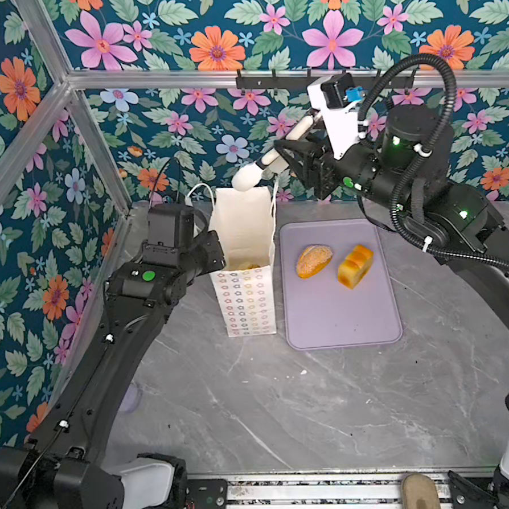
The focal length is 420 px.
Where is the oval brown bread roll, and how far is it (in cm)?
(312, 259), 103.8 cm
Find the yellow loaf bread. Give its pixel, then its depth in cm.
(353, 271), 100.1 cm
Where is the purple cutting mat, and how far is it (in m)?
(319, 311), 0.998 m
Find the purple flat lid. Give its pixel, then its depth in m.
(132, 398), 0.857 m
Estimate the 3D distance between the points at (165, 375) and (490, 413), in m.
0.70
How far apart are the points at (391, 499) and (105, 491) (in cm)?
54.4
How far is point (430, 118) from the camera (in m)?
0.43
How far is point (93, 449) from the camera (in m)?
0.42
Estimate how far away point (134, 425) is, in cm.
85.6
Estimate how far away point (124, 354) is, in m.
0.48
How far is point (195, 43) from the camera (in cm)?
89.9
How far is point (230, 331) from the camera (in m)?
0.95
